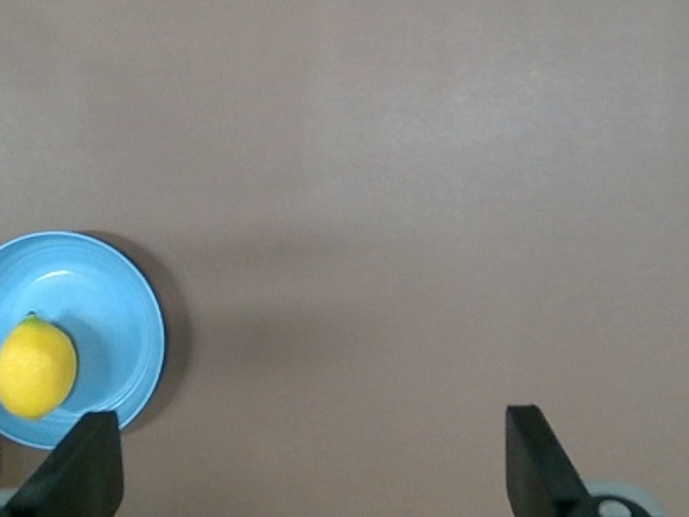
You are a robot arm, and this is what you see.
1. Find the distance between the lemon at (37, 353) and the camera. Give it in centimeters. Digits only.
55.8
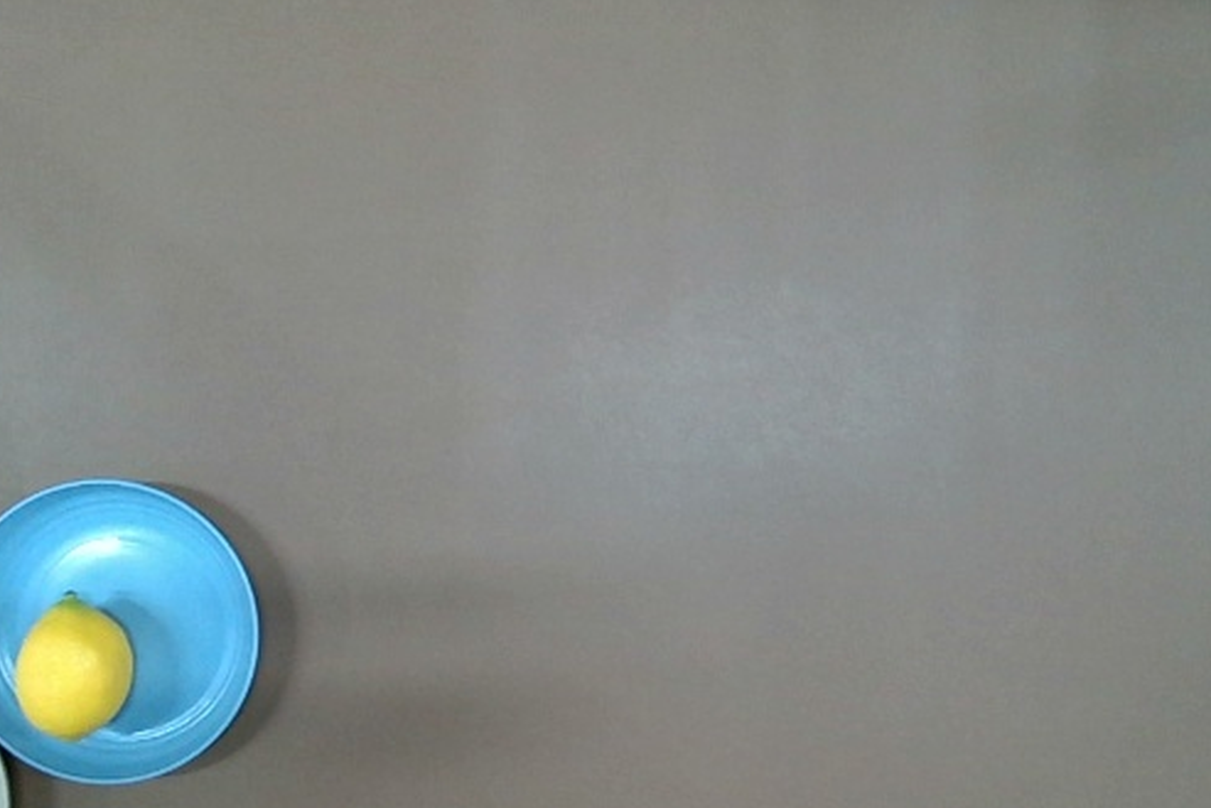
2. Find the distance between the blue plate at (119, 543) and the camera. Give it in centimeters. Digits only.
62.8
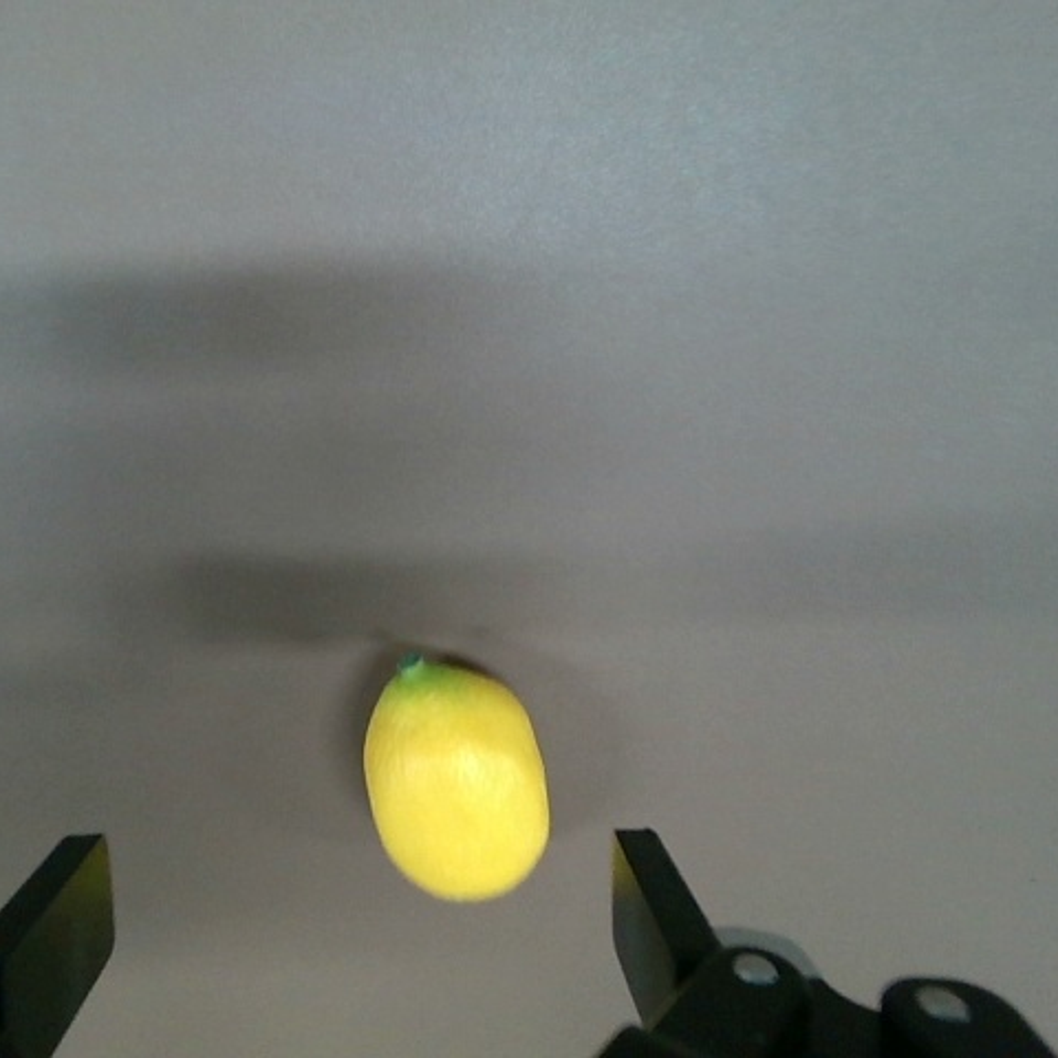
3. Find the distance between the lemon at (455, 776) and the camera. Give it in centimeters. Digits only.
26.8
